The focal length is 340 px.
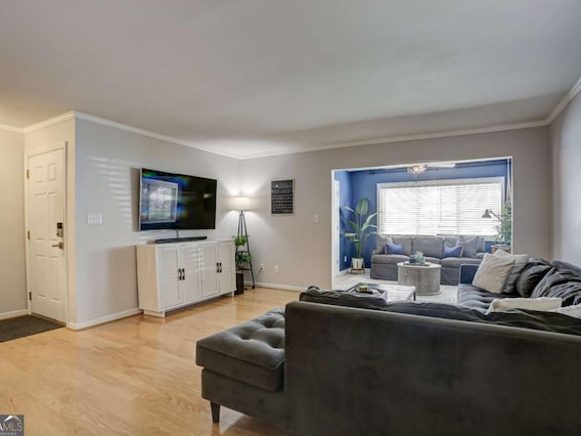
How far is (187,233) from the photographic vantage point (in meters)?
5.09

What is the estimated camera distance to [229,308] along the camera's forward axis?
15.0 feet

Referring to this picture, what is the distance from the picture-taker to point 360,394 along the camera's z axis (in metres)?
1.53

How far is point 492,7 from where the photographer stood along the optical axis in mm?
1897

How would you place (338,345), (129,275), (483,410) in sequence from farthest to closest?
1. (129,275)
2. (338,345)
3. (483,410)

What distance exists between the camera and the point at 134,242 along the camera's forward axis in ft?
14.1

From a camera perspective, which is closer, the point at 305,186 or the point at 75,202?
the point at 75,202

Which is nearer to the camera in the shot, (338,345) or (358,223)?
(338,345)

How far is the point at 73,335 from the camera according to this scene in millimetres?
3522

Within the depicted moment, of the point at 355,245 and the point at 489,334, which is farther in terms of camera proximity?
the point at 355,245

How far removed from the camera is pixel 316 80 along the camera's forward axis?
2.88m

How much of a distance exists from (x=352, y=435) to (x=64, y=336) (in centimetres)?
328

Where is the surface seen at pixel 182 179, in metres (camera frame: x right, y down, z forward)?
(-1.56, -0.55, 4.84)

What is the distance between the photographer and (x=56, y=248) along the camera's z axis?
3873 millimetres

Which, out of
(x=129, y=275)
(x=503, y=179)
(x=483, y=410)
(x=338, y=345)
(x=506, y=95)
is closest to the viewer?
(x=483, y=410)

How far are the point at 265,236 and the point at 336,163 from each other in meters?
1.79

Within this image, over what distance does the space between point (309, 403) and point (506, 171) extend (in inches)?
274

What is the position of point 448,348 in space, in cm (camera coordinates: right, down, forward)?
(64, 53, 137)

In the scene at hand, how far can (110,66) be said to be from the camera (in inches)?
101

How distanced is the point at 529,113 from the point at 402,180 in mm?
3899

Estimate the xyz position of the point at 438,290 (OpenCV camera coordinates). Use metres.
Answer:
(2.35, 1.15, 5.41)

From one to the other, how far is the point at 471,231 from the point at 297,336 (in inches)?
262

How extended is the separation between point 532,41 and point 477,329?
81.3 inches
